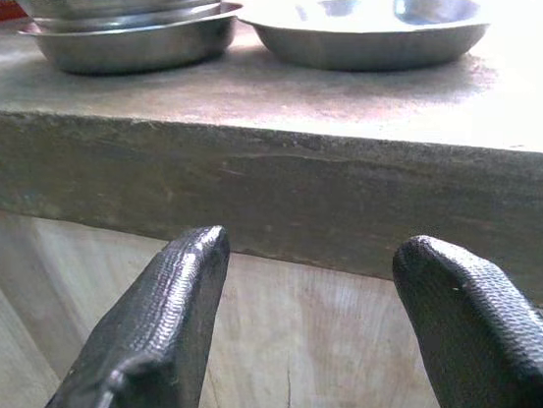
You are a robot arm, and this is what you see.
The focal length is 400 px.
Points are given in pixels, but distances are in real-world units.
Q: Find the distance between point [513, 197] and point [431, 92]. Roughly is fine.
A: About 3 inches, straight-line.
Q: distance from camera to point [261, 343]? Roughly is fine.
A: It's roughly 12 inches from the lens.
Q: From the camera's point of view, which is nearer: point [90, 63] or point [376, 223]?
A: I'd say point [376, 223].
